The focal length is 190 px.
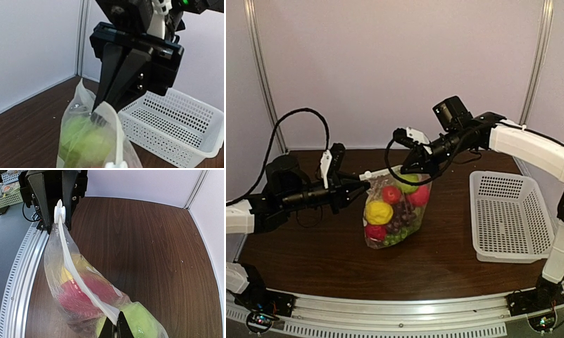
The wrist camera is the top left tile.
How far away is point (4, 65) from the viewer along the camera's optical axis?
56.2cm

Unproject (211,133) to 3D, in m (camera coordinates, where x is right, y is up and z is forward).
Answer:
(0.307, -0.146, 0.508)

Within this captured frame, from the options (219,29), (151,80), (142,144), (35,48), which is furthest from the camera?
(35,48)

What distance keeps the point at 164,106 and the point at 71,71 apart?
1.605 ft

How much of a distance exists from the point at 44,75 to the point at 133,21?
671 mm

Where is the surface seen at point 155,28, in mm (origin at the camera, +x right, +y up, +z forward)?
(44, 58, 187)

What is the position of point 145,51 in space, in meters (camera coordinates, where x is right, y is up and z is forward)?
(0.032, 0.032, 0.176)

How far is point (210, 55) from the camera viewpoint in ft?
2.069

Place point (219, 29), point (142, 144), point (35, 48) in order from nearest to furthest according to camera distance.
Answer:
point (142, 144), point (219, 29), point (35, 48)

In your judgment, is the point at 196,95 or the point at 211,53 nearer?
the point at 211,53

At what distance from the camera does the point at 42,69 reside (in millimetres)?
734

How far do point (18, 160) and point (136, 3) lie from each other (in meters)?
0.435

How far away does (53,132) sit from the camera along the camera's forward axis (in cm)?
50.5

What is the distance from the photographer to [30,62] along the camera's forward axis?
66.4cm

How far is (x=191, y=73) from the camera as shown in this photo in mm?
687

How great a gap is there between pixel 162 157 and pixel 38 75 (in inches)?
21.82

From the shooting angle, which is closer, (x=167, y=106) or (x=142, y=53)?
(x=142, y=53)

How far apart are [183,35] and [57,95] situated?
0.529 metres

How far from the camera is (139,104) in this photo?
68.6 centimetres

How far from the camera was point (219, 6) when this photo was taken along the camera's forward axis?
0.226 metres

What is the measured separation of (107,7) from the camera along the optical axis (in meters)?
0.136

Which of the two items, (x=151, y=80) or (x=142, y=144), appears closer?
(x=151, y=80)

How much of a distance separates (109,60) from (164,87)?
72 mm
